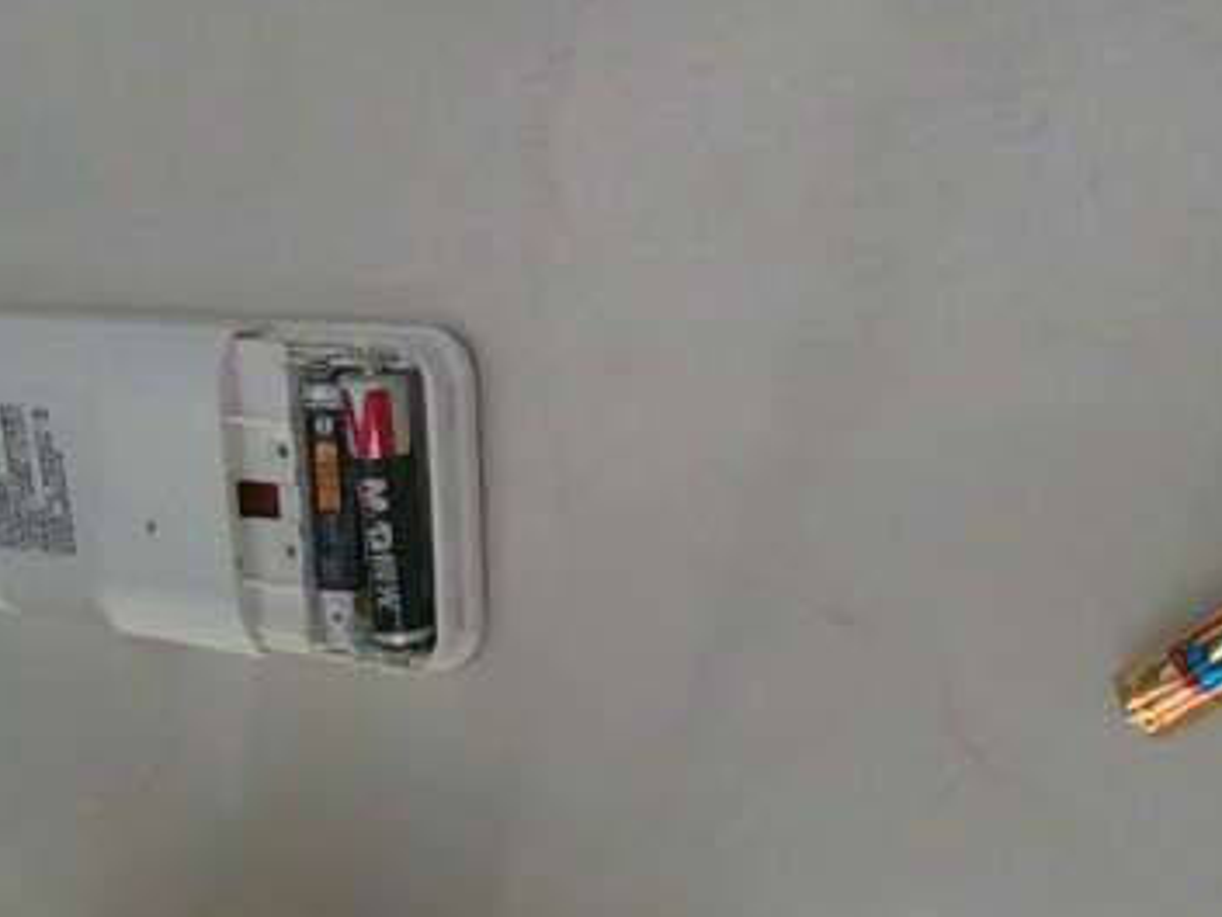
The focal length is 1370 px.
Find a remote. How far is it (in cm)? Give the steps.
Position in the image: (95, 488)
Opposite edges: (166, 639), (177, 320)
Span in pixels = √((177 − 166)² + (639 − 320)²) = 319 px
True span ≈ 5.3 cm
Depth = focal length × true span ÷ span in pixels = 1370 × 5.3 ÷ 319 = 22.8 cm
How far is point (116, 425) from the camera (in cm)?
21.9
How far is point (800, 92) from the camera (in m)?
0.17
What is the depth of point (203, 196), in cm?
22.1
